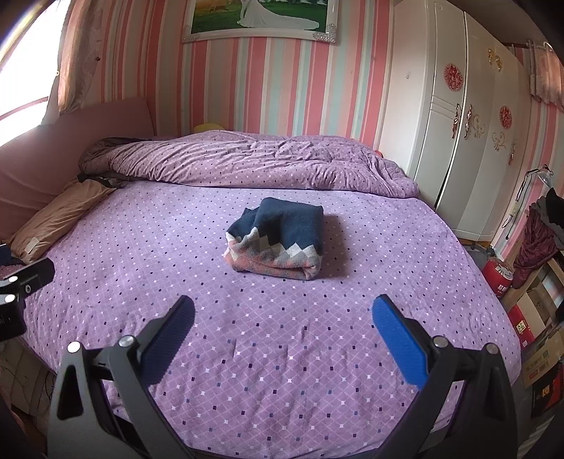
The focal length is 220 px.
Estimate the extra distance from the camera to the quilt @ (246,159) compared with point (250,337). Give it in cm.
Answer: 63.4 cm
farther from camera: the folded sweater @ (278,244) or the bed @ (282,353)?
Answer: the folded sweater
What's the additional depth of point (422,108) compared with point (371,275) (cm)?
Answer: 45.9 cm
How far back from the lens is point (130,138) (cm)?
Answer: 114.4 cm
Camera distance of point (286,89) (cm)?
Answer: 156.0 cm
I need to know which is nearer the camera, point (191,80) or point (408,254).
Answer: point (408,254)
